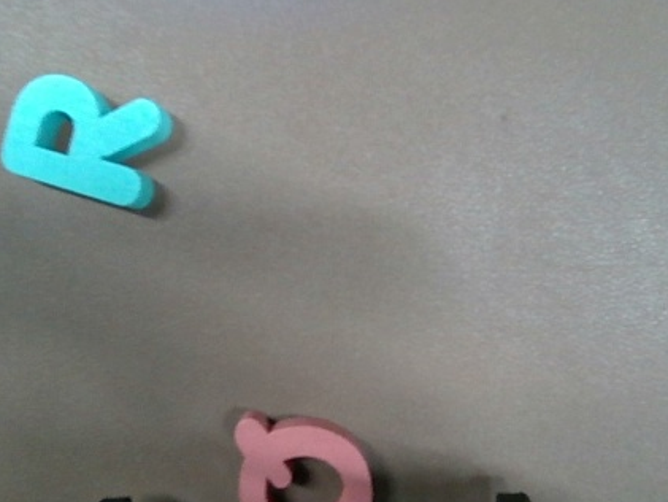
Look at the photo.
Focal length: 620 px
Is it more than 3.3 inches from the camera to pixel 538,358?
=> yes
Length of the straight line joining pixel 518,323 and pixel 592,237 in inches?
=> ~1.1 inches
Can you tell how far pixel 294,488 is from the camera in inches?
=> I'd estimate 5.9 inches.
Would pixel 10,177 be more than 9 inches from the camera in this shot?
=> no
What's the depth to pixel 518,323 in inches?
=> It's roughly 5.8 inches from the lens.
